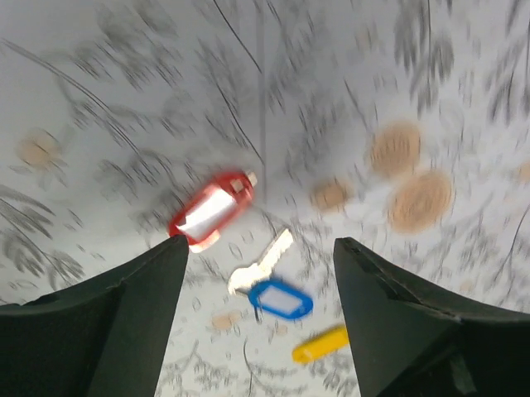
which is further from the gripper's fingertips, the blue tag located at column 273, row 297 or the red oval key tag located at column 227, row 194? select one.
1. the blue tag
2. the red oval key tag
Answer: 1. the blue tag
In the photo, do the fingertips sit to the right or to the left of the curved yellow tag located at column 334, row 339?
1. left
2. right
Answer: 1. left
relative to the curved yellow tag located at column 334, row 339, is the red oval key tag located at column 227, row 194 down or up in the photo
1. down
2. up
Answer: 2. up
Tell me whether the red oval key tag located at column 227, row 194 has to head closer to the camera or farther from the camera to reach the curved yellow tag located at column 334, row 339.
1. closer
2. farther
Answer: 2. farther
